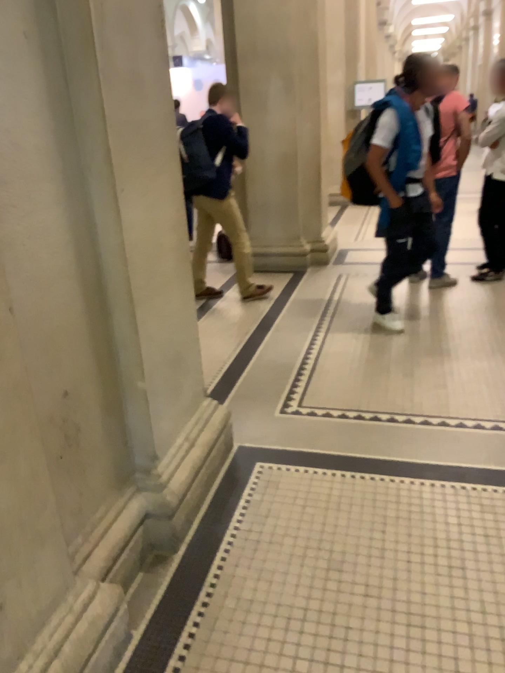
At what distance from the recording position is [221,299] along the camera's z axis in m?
4.80

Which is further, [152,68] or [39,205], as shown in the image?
[152,68]

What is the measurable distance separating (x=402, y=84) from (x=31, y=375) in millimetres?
3102

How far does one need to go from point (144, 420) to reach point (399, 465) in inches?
45.5

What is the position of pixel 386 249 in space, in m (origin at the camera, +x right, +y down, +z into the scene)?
(0.91, -0.58, 3.85)

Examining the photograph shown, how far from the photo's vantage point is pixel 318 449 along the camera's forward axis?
262 cm

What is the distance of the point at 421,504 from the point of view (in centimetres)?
221

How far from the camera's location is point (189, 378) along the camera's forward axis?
2348 millimetres

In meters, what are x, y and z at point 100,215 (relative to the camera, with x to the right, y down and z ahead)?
(-0.47, -0.37, 1.74)

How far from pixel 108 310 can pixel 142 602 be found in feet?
3.10

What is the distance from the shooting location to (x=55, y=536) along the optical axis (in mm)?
1466

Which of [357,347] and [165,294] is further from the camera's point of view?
[357,347]

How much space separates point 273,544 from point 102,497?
2.10 feet

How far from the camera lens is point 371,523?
2.13 m

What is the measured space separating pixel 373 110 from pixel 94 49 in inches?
93.6

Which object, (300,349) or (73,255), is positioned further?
(300,349)

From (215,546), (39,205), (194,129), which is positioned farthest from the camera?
(194,129)

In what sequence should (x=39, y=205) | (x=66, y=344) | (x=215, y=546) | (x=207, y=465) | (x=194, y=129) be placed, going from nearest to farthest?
(x=39, y=205)
(x=66, y=344)
(x=215, y=546)
(x=207, y=465)
(x=194, y=129)

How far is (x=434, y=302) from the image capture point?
4.42m

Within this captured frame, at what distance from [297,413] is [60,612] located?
168 cm

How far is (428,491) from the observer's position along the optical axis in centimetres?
229

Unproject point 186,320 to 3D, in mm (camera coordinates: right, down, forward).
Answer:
(-271, -56, 2295)

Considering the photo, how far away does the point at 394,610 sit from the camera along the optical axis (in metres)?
1.76
